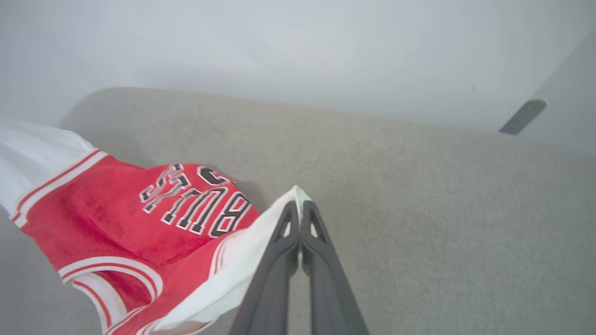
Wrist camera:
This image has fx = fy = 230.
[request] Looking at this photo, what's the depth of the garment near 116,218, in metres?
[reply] 0.262 metres
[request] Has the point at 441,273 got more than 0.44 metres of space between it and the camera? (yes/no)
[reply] no
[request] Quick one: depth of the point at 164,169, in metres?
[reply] 0.301 metres
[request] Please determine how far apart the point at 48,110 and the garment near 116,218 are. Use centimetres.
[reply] 90.8 centimetres
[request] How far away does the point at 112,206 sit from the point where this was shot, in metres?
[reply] 0.268 metres
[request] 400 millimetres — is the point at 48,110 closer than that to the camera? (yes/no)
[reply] no
